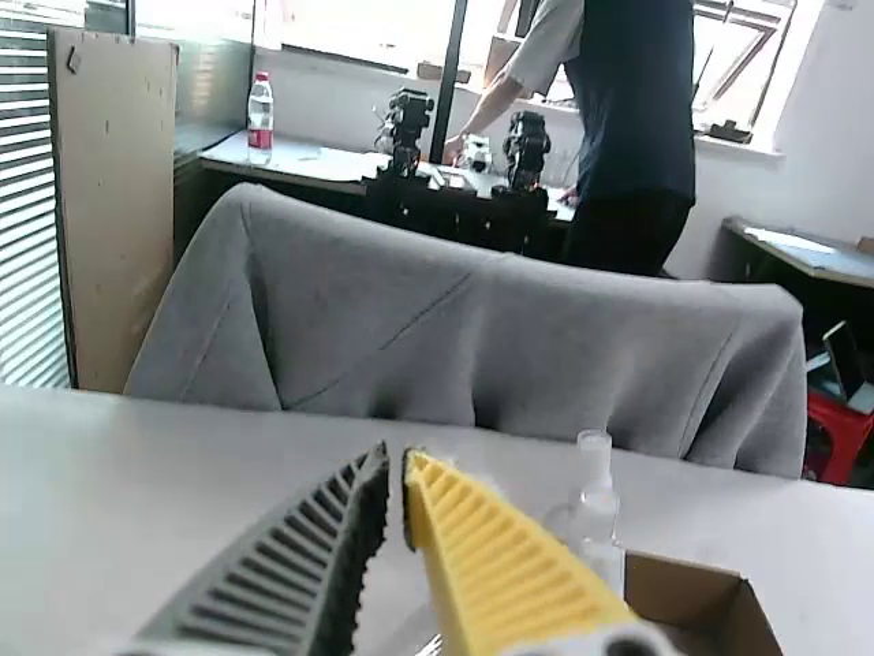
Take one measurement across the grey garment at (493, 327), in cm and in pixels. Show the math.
Real span: about 54.4 cm
Opposite edges: (168, 287), (803, 365)
Apparent span = sqrt((803 - 168)^2 + (365 - 287)^2) = 640 px
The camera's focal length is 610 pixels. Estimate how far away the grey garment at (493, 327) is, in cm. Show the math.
Depth = focal length * real span / apparent span = 610 * 54.4 / 640 = 51.9 cm
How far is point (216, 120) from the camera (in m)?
1.631
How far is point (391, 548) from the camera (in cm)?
42.7
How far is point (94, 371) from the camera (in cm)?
103.7
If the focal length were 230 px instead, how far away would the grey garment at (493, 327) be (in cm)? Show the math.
Depth = focal length * real span / apparent span = 230 * 54.4 / 640 = 19.6 cm
